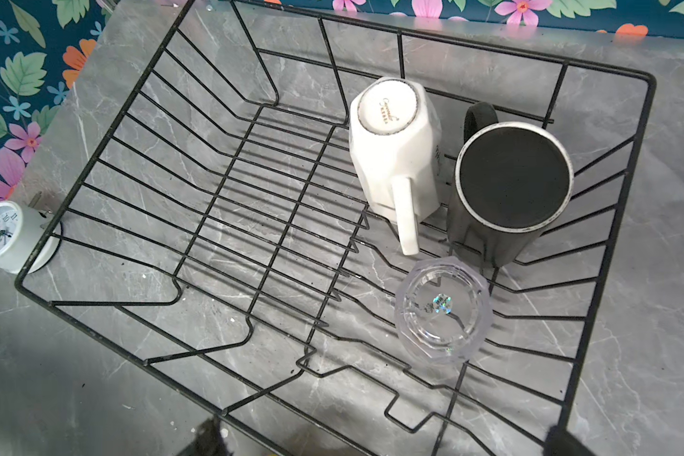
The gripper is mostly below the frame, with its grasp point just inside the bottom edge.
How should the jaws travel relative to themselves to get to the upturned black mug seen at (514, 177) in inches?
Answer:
3.7 inches right, 1.4 inches up, 6.2 inches forward
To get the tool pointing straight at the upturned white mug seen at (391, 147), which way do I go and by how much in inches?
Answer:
0.4 inches right, 2.0 inches up
